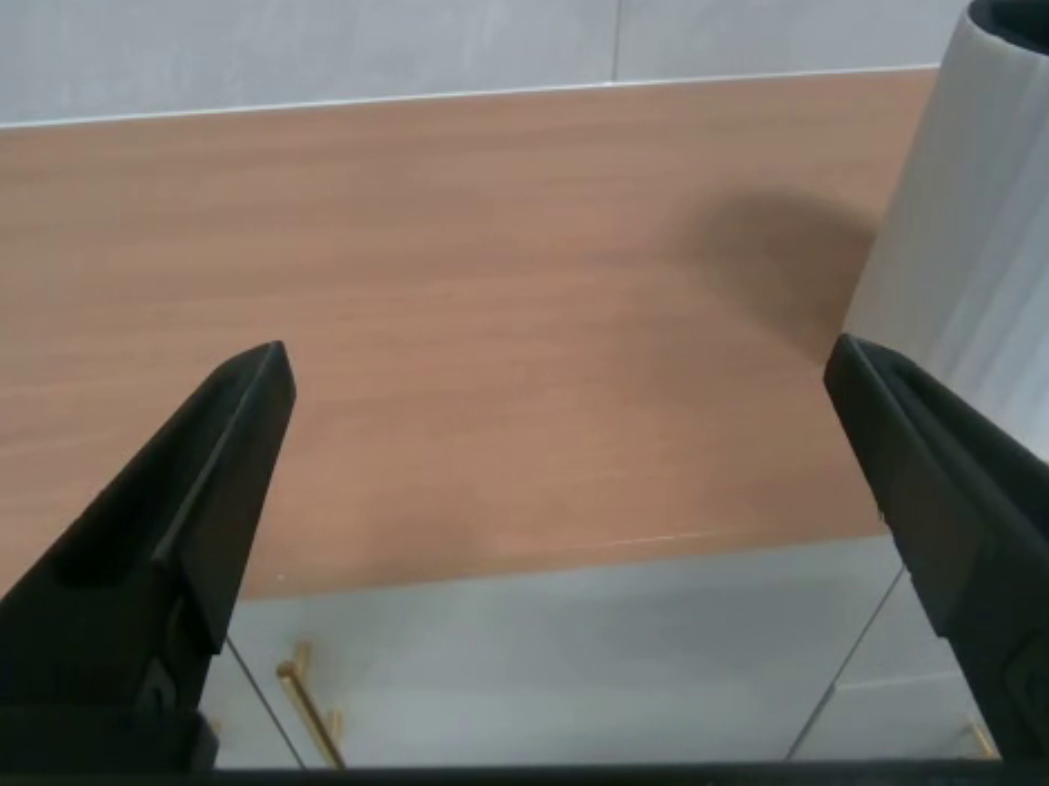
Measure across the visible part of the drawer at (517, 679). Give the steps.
True size: about 37.9 cm
Opposite edges: (273, 704), (849, 646)
Apparent size = sqrt((849 - 273)^2 + (704 - 646)^2) = 579 px
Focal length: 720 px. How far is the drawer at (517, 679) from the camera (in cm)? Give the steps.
Depth = focal length * true size / apparent size = 720 * 37.9 / 579 = 47.1 cm
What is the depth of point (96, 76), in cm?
72.2
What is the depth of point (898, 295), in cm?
37.8
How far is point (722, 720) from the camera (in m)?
0.566
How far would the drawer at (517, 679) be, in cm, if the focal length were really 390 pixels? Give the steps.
Depth = focal length * true size / apparent size = 390 * 37.9 / 579 = 25.5 cm
